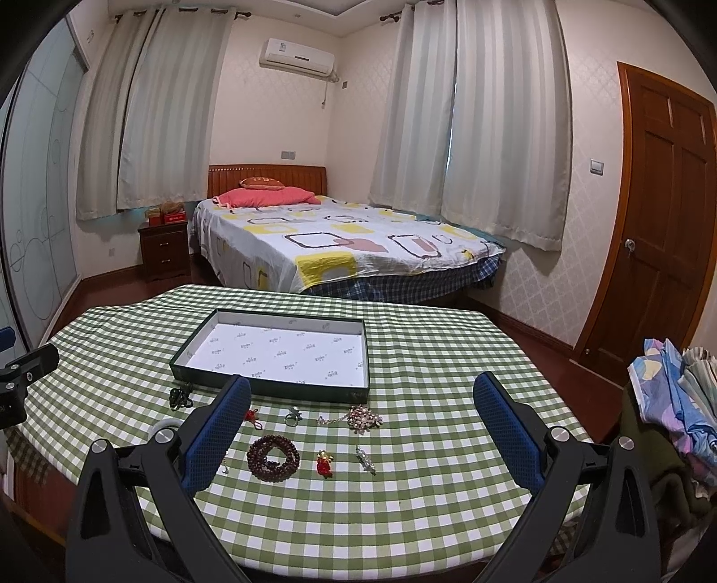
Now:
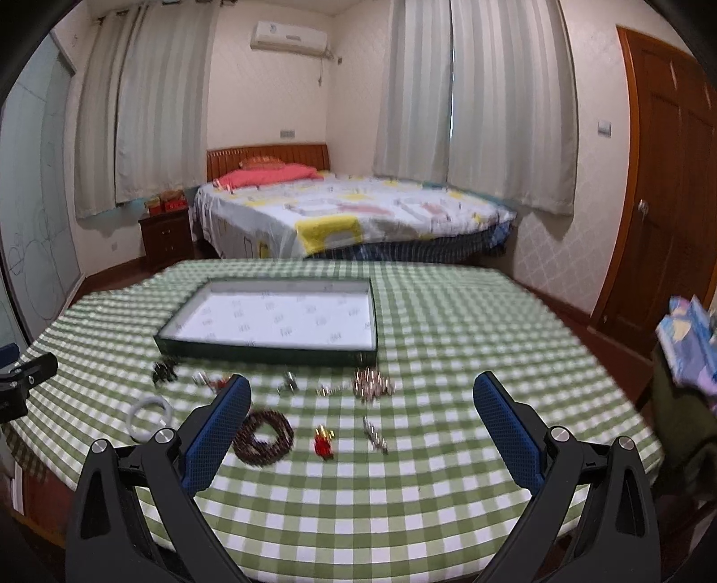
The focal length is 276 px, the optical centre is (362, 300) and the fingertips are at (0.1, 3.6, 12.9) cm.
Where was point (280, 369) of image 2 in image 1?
[286, 401]
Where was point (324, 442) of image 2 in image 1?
[324, 463]
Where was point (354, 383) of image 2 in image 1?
[348, 416]
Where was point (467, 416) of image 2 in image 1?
[442, 447]
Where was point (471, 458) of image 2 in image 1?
[443, 480]
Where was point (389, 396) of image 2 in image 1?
[377, 428]
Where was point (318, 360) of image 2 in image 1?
[318, 395]
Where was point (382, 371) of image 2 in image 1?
[372, 407]
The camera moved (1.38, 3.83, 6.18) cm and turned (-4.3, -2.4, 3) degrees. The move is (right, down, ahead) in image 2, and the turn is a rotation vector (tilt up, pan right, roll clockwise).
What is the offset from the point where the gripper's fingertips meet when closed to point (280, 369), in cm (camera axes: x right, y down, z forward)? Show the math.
Same point in image 1: (286, 401)
Lens distortion: too large to triangulate
Depth ≈ 33.8 cm
Right of the camera ≈ -10.6 cm
Down from the camera ≈ 8.9 cm
From the fingertips = (right, down, depth) − fingertips = (-10.6, 8.9, 33.8) − (0.1, 3.6, 12.9) = (-10.7, 5.3, 20.9) cm
Between the fingers? no
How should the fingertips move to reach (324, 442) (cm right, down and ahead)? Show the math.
Same point in image 1: (324, 463)
Lens distortion: large, but it mostly cancels out here
Without the rotation = (324, 463) rotated by (4.3, 2.4, -3) degrees = (345, 437)
Shift in x = 345 − 324 = 21 px
Pixels from centre = 345 − 362 = -17 px
Depth = (focal length × move right − pixels from centre × move ahead) / shift = (276 × 1.38 − (-17) × 6.18) / 21 = (380.88 − (-105.06)) / 21 = 485.94 / 21 = 23.1 cm
Right of the camera ≈ -3.5 cm
Down from the camera ≈ 13.2 cm
From the fingertips = (right, down, depth) − fingertips = (-3.5, 13.2, 23.1) − (0.1, 3.6, 12.9) = (-3.6, 9.6, 10.2) cm
Between the fingers? no
